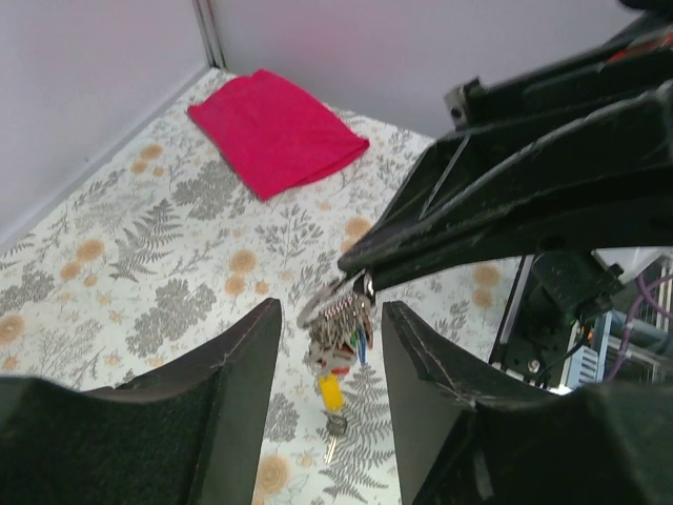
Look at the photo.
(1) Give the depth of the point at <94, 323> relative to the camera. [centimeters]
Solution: Around 55.2 centimeters.
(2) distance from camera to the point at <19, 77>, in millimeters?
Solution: Around 573 millimeters.
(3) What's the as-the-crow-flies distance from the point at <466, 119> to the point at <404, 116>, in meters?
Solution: Around 0.649 meters.
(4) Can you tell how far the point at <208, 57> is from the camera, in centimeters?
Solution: Around 88.2 centimeters.
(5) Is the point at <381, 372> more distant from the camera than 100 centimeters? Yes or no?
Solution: No.
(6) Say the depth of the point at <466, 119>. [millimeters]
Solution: Around 187 millimeters.
